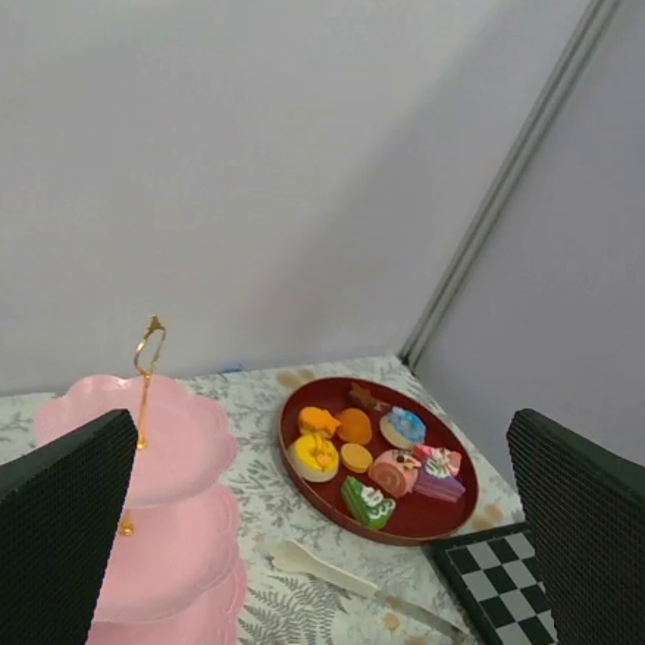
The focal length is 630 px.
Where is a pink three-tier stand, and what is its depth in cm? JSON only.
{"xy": [159, 591], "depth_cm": 50.4}
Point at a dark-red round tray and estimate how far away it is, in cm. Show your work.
Position in the image: (423, 522)
Edge pixels: (287, 403), (465, 522)
Size in pixels = √((465 - 287)² + (522 - 403)²) = 214 px
Actual size ≈ 29.9 cm
Distance = focal length · actual size / size in pixels = 630 · 29.9 / 214 = 88.0 cm
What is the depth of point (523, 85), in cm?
89.8
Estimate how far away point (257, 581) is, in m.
0.679
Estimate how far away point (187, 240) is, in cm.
75.8
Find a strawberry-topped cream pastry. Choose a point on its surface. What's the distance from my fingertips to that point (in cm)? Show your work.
Where the fingertips would meet: pixel (324, 417), depth ≈ 14.9 cm
Strawberry-topped cream pastry: pixel (437, 485), depth ≈ 87.7 cm
Forward = object depth - fingertip depth = 87.7 - 14.9 = 72.8 cm
Right of the fingertips ≈ 14.6 cm
Down from the fingertips ≈ 18.7 cm
Total distance = √(forward² + right² + down²) = √(72.8² + 14.6² + 18.7²) = 76.6 cm
